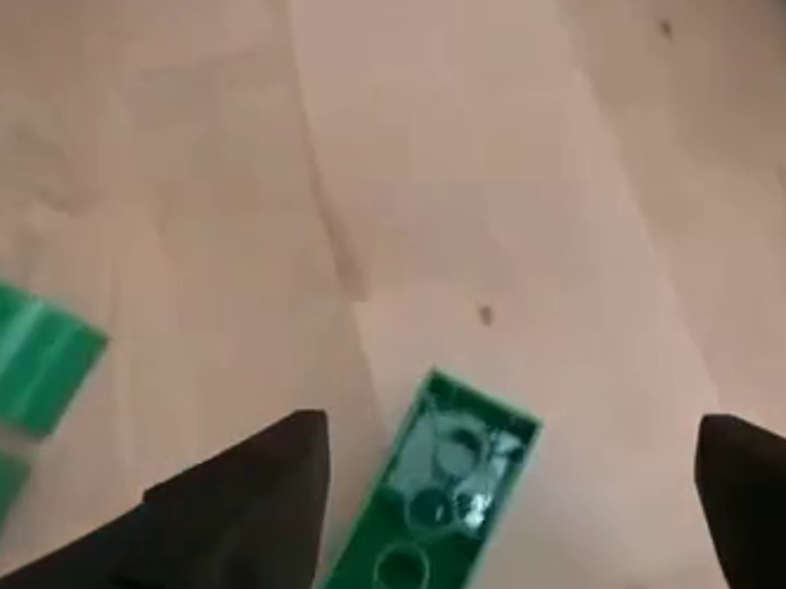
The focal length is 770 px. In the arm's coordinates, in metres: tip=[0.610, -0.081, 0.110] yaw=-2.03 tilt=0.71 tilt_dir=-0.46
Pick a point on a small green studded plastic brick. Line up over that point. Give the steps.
Small green studded plastic brick: pixel (429, 509)
Going straight down, the gripper lands at: (493, 500)
Gap right in the image ≈ -0.017 m
Gap up in the image ≈ -0.003 m
Image right, in the arm's axes = (cos(yaw), sin(yaw)) = (cos(-2.03), sin(-2.03)) = (-0.443, -0.896)
Image up, in the arm's axes = (-sin(yaw), cos(yaw)) = (0.896, -0.443)
Move = gap right × image right + gap up × image up = -0.017 × (-0.443, -0.896) + (-0.003) × (0.896, -0.443) = (0.005, 0.017) m
Goal = tip + move = (0.610, -0.081) + (0.005, 0.017) = (0.615, -0.064) m
Length of the move = √(0.005² + 0.017²) = 0.018 m
Lined up before the move (within 0.02 m)? 0.018 < 0.02, so yes
